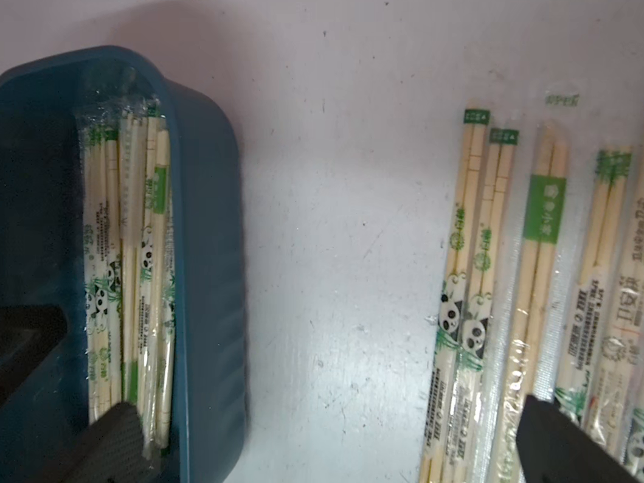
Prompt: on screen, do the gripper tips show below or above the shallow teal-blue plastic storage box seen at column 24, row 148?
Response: Below.

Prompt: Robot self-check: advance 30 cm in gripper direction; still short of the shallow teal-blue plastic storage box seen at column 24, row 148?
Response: No.

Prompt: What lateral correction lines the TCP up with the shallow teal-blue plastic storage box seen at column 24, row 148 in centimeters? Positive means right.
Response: -21.1

